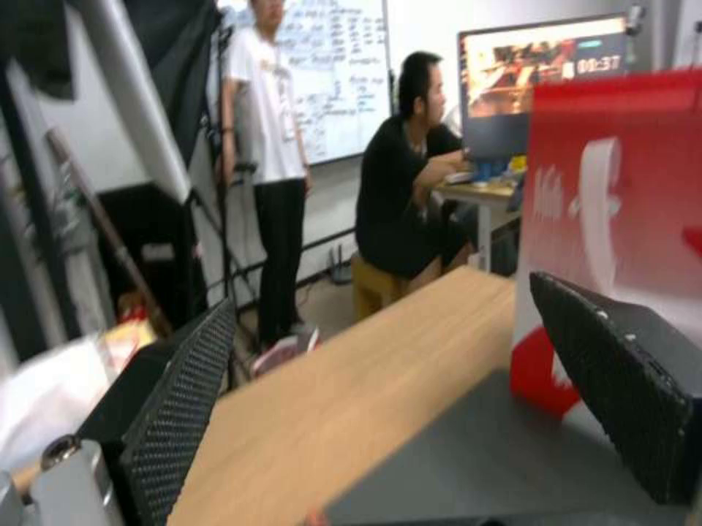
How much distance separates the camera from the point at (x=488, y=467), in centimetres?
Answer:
The point at (x=488, y=467) sits about 37.9cm away.
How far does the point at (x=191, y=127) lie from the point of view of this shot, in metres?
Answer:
Close to 0.989m.
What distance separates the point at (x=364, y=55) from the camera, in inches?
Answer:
The camera is 108.1in from the point at (x=364, y=55).
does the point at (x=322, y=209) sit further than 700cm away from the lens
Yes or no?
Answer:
no
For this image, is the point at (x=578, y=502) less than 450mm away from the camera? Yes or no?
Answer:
yes
